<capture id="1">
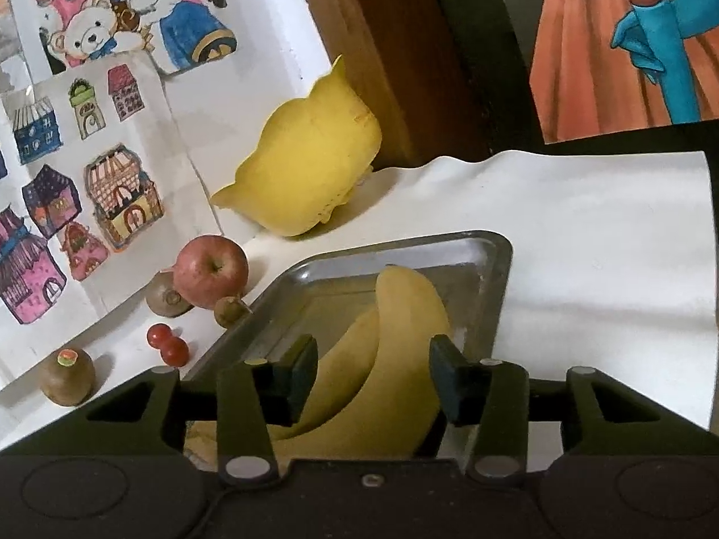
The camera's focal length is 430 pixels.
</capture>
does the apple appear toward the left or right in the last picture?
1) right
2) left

2

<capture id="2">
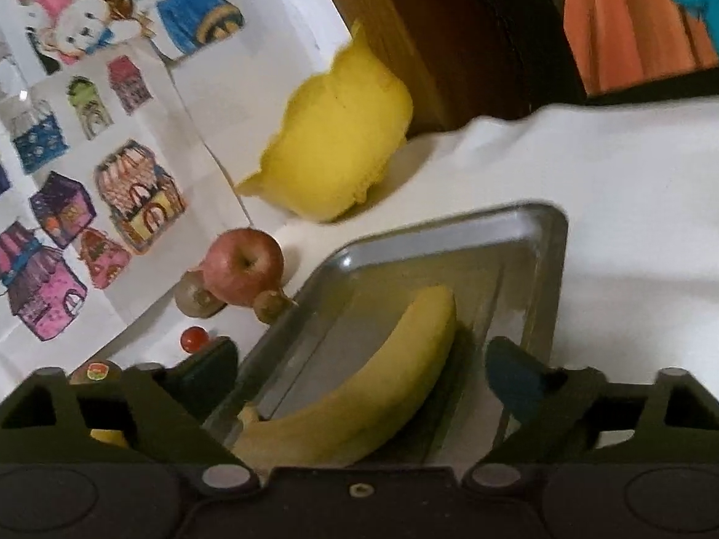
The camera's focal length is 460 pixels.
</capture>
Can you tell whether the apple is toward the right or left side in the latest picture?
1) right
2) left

2

